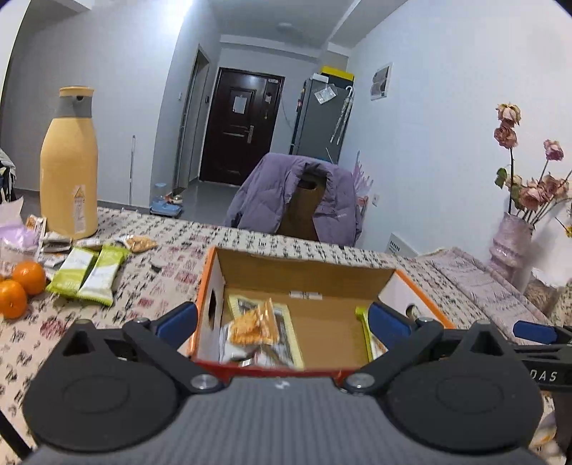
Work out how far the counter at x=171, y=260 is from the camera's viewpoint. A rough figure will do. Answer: 465 mm
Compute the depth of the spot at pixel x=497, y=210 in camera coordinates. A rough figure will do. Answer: 805 mm
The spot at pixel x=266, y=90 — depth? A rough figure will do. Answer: 4196 mm
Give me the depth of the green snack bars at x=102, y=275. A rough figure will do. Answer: 330 mm
